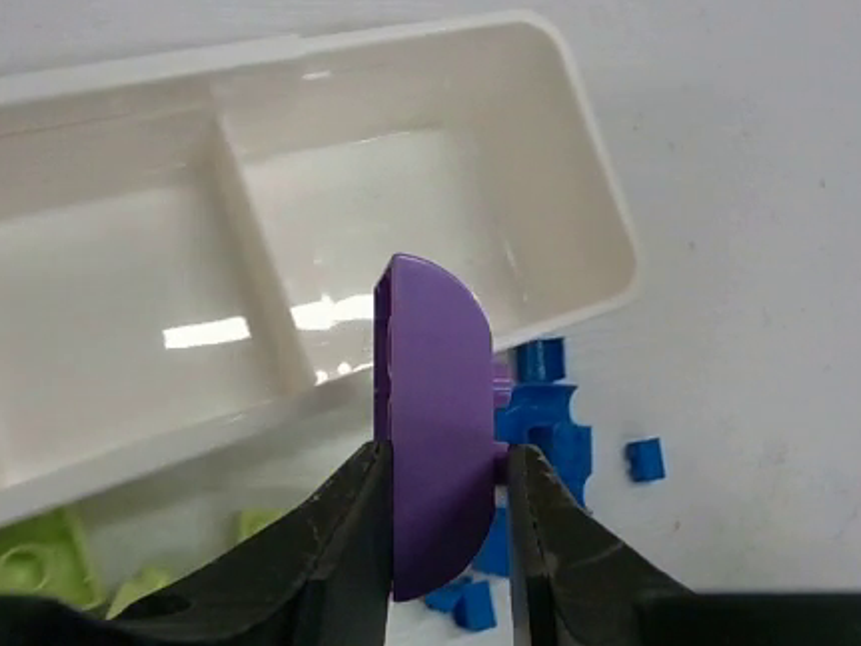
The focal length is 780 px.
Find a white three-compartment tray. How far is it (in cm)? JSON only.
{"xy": [118, 263], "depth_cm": 23.8}
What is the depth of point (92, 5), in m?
0.249
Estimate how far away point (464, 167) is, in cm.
29.1
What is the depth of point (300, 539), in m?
0.095
